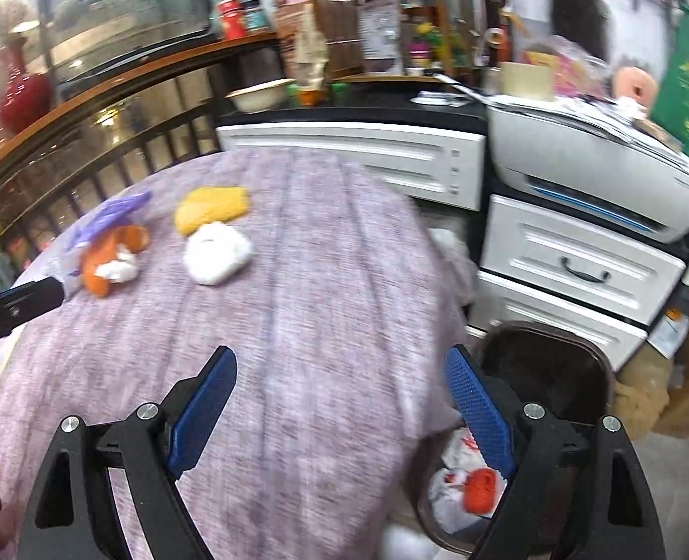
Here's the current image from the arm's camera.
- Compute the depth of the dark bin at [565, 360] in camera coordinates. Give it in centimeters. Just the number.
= 34.0
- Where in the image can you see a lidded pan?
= lidded pan not visible
